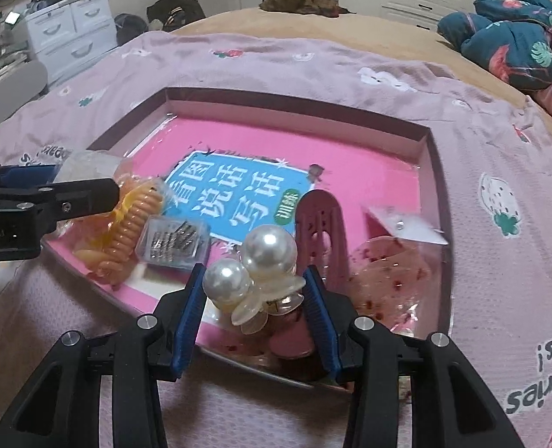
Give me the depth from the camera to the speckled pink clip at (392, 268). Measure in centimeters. 12.6 centimeters
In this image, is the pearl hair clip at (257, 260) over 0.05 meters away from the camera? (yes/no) yes
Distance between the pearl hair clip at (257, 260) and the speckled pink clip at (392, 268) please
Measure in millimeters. 70 millimeters
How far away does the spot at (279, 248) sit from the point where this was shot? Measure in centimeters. 10.9 centimeters
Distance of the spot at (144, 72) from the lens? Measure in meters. 0.393 meters
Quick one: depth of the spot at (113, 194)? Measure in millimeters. 126 millimeters
